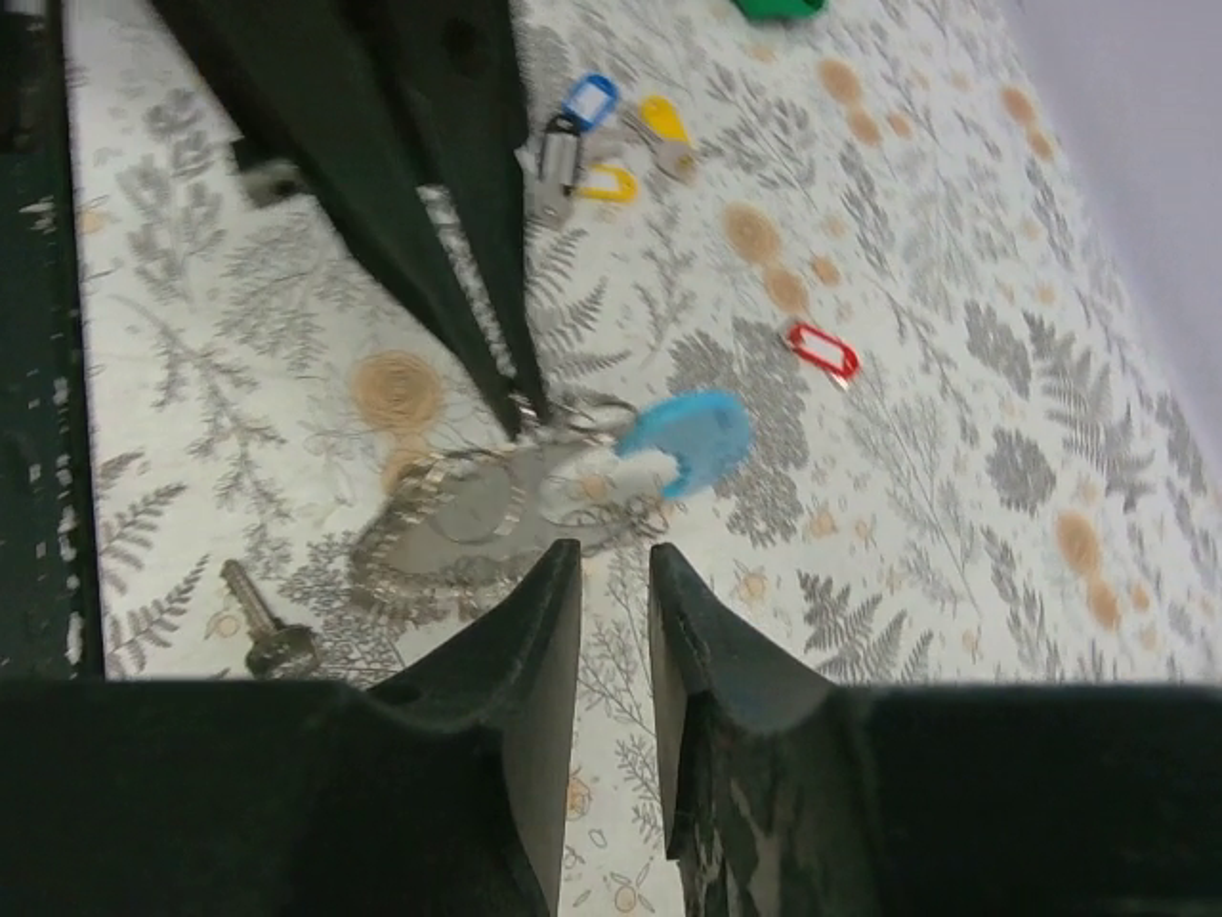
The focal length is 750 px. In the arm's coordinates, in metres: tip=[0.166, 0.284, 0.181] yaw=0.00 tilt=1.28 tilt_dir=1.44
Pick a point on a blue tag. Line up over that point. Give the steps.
Blue tag: pixel (592, 100)
Going straight down, the gripper lands at: (452, 664)
Offset right in the image ≈ 0.052 m
Offset up in the image ≈ 0.314 m
Image right, in the arm's axes = (cos(yaw), sin(yaw)) = (cos(0.00), sin(0.00)) = (1.000, 0.000)
Image up, in the arm's axes = (-sin(yaw), cos(yaw)) = (0.000, 1.000)
Move = offset right × image right + offset up × image up = 0.052 × (1.000, 0.000) + 0.314 × (0.000, 1.000) = (0.052, 0.314) m
Goal = tip + move = (0.166, 0.284) + (0.052, 0.314) = (0.218, 0.598) m
Distance to move = √(0.052² + 0.314²) = 0.318 m
Already lined up (within 0.02 m)? 0.318 ≥ 0.02, so no
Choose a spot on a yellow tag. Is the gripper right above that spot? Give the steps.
Yellow tag: pixel (663, 119)
Going straight down, the gripper lands at: (452, 664)
Offset right in the image ≈ 0.097 m
Offset up in the image ≈ 0.318 m
Image right, in the arm's axes = (cos(yaw), sin(yaw)) = (cos(0.00), sin(0.00)) = (1.000, 0.000)
Image up, in the arm's axes = (-sin(yaw), cos(yaw)) = (0.000, 1.000)
Move = offset right × image right + offset up × image up = 0.097 × (1.000, 0.000) + 0.318 × (0.000, 1.000) = (0.097, 0.318) m
Goal = tip + move = (0.166, 0.284) + (0.097, 0.318) = (0.263, 0.602) m
Distance to move = √(0.097² + 0.318²) = 0.332 m
Lined up (within 0.02 m)? 0.332 ≥ 0.02, so no
